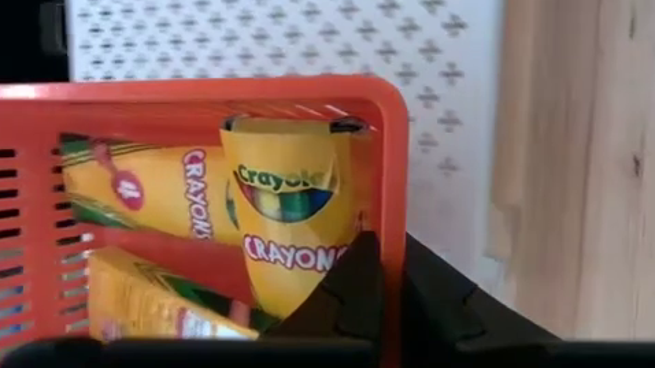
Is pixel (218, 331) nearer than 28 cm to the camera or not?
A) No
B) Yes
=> B) Yes
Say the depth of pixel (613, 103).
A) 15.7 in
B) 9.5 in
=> B) 9.5 in
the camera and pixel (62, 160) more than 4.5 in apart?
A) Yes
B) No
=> A) Yes
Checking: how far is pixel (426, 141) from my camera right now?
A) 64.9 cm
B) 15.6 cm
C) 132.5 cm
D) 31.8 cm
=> B) 15.6 cm
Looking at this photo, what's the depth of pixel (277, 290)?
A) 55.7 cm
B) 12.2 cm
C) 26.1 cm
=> B) 12.2 cm
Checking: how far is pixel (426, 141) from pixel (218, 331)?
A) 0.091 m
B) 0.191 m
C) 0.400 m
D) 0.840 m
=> A) 0.091 m
